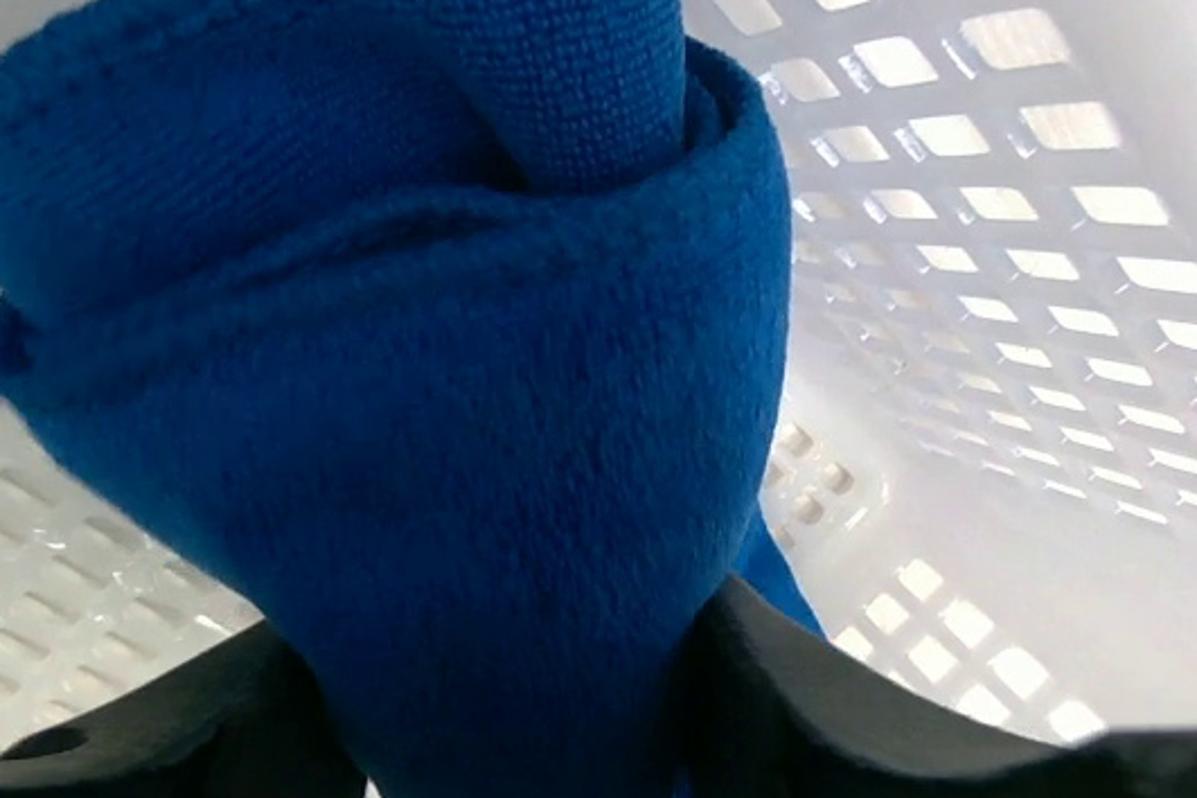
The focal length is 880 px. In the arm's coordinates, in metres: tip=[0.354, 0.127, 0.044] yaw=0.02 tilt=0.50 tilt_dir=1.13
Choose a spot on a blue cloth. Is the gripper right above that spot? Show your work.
Blue cloth: at (375, 224)
Where the gripper would land: (534, 551)
Gap right in the picture ≈ -0.024 m
Gap up in the picture ≈ 0.067 m
Picture right, in the arm's axes = (cos(yaw), sin(yaw)) = (cos(0.02), sin(0.02)) = (1.000, 0.020)
Picture up, in the arm's axes = (-sin(yaw), cos(yaw)) = (-0.020, 1.000)
Move = gap right · picture right + gap up · picture up = -0.024 · (1.000, 0.020) + 0.067 · (-0.020, 1.000) = (-0.025, 0.067) m
Target = tip + move = (0.354, 0.127) + (-0.025, 0.067) = (0.329, 0.194) m
Length of the move = √((-0.025)² + 0.067²) = 0.072 m
Lined up (within 0.02 m)? 0.072 ≥ 0.02, so no
